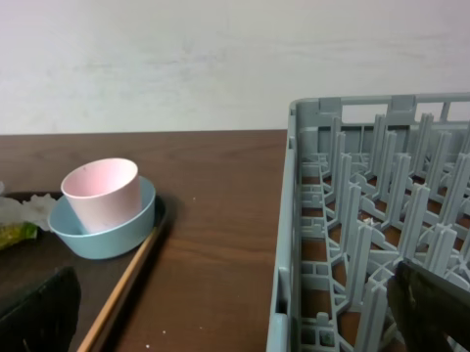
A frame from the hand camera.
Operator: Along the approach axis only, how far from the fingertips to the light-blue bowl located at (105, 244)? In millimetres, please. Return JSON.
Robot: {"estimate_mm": 190}
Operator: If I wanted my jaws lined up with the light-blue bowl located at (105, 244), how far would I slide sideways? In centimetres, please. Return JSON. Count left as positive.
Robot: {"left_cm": 13}
